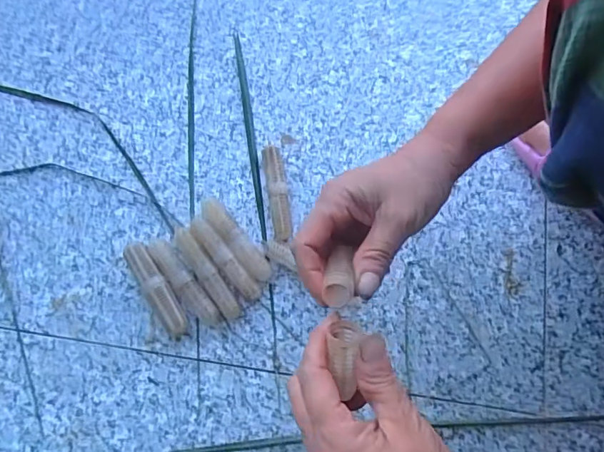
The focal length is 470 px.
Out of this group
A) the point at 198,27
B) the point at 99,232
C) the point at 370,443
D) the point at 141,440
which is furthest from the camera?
the point at 198,27

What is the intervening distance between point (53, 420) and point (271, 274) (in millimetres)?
223

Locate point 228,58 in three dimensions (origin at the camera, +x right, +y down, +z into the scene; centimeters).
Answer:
(-7.8, -17.8, 50.3)

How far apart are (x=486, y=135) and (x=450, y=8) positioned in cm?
29.2

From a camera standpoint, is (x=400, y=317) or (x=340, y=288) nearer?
(x=340, y=288)

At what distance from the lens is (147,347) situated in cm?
42.2

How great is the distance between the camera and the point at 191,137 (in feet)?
1.565

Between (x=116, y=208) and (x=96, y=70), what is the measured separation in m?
0.157

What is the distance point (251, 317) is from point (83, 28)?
0.360 metres

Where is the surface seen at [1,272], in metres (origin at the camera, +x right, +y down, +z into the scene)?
(-0.278, 0.043, 0.438)

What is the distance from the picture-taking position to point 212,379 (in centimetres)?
41.5

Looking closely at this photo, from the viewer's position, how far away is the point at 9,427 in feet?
1.321

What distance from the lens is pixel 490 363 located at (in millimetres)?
420

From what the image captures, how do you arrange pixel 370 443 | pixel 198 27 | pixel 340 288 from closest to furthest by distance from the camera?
pixel 370 443
pixel 340 288
pixel 198 27

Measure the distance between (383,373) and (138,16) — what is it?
0.462 m

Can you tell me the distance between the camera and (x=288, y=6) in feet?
1.715

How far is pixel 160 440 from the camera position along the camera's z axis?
0.400 meters

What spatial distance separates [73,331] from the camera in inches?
16.68

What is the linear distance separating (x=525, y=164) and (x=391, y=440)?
0.342m

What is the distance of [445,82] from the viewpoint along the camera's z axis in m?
0.502

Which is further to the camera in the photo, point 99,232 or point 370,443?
point 99,232

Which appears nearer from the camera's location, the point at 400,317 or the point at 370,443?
the point at 370,443

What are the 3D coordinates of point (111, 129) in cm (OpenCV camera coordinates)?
(-19.2, -9.8, 47.8)
